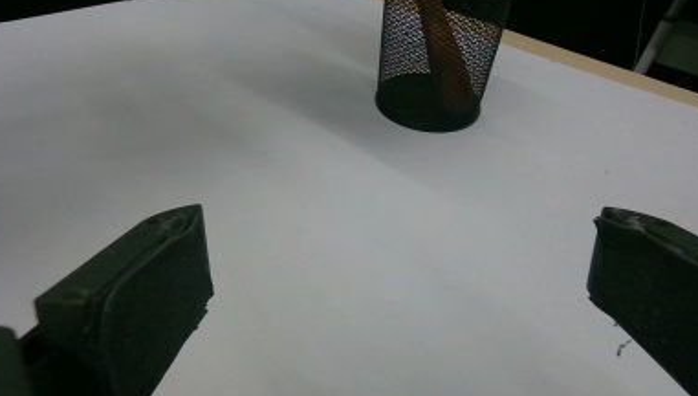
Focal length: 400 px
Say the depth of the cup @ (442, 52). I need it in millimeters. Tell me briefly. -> The camera is separated from the cup @ (442, 52) by 249 mm.
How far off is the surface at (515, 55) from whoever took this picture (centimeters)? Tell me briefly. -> The distance from the camera to the surface at (515, 55) is 39.1 cm.
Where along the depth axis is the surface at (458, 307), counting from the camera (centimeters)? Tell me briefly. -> Measured from the camera, the surface at (458, 307) is 18.3 cm away.
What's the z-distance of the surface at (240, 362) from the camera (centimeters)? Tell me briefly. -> The surface at (240, 362) is at a depth of 16.2 cm.
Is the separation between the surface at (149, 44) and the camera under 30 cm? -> No.
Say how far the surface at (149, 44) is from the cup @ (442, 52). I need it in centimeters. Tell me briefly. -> The distance separating the surface at (149, 44) and the cup @ (442, 52) is roughly 28.1 cm.
